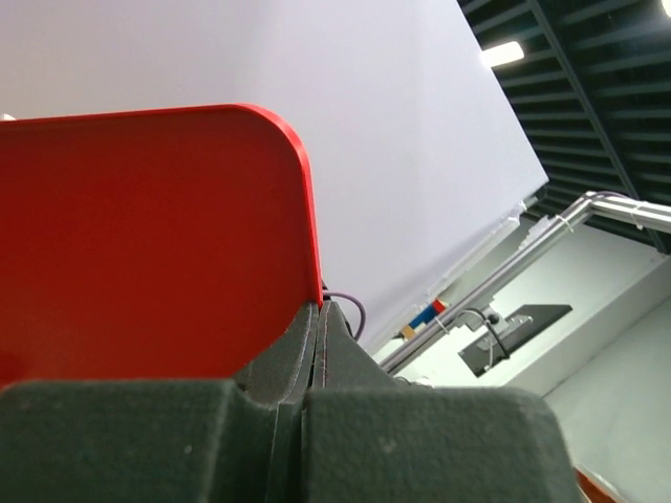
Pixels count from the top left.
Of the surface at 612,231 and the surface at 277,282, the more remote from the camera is the surface at 612,231.
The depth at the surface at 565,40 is 2.12 m.
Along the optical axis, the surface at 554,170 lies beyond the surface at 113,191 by 3.06 m.
